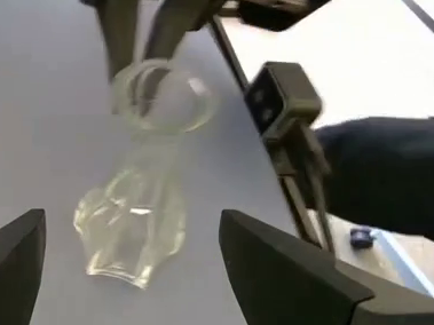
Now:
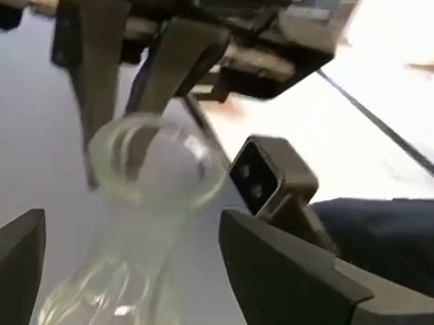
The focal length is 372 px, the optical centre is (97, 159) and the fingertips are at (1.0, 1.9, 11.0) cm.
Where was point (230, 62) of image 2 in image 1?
out of view
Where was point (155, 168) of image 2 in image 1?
[163, 102]
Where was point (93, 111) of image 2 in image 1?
[116, 50]
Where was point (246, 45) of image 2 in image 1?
out of view
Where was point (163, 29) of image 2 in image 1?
out of view
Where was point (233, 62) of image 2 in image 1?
out of view
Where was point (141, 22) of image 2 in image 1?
out of view
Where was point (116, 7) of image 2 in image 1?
out of view
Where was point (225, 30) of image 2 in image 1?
out of view
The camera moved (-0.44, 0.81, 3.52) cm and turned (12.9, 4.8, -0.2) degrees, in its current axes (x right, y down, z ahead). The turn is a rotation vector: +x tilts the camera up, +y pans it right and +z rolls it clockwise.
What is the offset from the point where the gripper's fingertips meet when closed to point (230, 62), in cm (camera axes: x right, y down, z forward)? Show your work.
Match in image 1: out of view, so can't triangulate
Depth by eye ≈ 18.8 cm
Right of the camera = (x - centre x) * depth / focal length = (230 - 97) * 18.8 / 372 = 6.7 cm
Down from the camera = (y - centre y) * depth / focal length = (62 - 159) * 18.8 / 372 = -4.9 cm
From the fingertips = (right, down, depth) - fingertips = (6.7, -4.9, 18.8) - (1.0, 1.9, 11.0) = (5.7, -6.8, 7.8) cm
Between the fingers? no
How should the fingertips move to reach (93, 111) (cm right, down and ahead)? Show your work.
Match in image 1: (116, 50)
Lens distortion: small
Corrected for the turn = (116, 50) rotated by (-12.9, -4.8, 0.2) degrees = (85, 137)
Disparity in y = 137 - 111 = 26 px
Pixels from centre = 137 - 159 = -22 px
Depth = (focal length * move down - pixels from centre * move ahead) / disparity = (372 * 0.81 - (-22) * 3.52) / 26 = (301.32 - (-77.44)) / 26 = 378.76 / 26 = 14.6 cm
Right of the camera = (x - centre x) * depth / focal length = (93 - 97) * 14.6 / 372 = -0.2 cm
Down from the camera = (y - centre y) * depth / focal length = (111 - 159) * 14.6 / 372 = -1.9 cm
From the fingertips = (right, down, depth) - fingertips = (-0.2, -1.9, 14.6) - (1.0, 1.9, 11.0) = (-1.2, -3.8, 3.6) cm
Between the fingers? no
